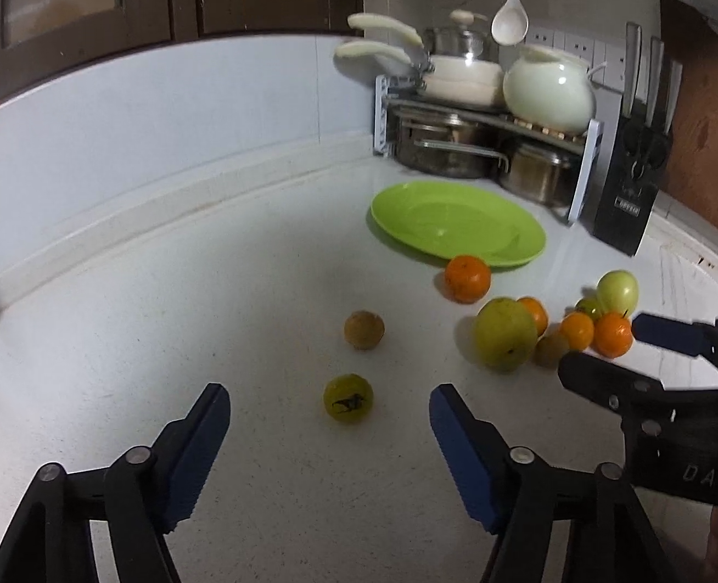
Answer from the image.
- Next, the distance between the surface at (349, 360) and the surface at (555, 192). Roughly is fine. Don't use digits.
- eighteen inches
- Let me know the depth of the surface at (198, 274). Roughly is fine. Don't use digits.
- twelve inches
- Need to know the nearer one: the surface at (462, 138) or the surface at (349, 360).
- the surface at (349, 360)
- The surface at (315, 163) or the surface at (480, 371), farther from camera?
- the surface at (315, 163)
- i need the depth for the surface at (315, 135)
Roughly is fine. Don't use digits.
- twenty-two inches
